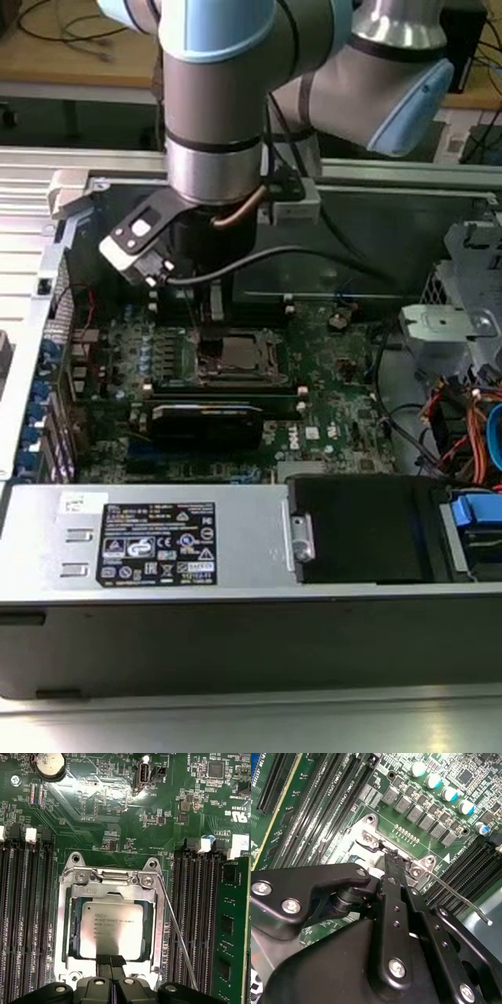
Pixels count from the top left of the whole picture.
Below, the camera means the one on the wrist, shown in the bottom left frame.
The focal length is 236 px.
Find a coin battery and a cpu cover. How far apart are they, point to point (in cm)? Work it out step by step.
Coin battery: pixel (49, 764), depth ≈ 16.2 cm
Cpu cover: pixel (110, 878), depth ≈ 16.3 cm
Gap across the image ≈ 9.0 cm
Depth gap = 16.3 - 16.2 = 0.1 cm
Total distance = √(gap across the image² + depth gap²) = √(9.0² + 0.1²) = 9.0 cm
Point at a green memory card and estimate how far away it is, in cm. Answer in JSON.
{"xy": [232, 921], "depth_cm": 15.0}
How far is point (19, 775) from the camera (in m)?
0.167
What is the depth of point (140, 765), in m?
0.159
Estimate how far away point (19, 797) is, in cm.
16.7
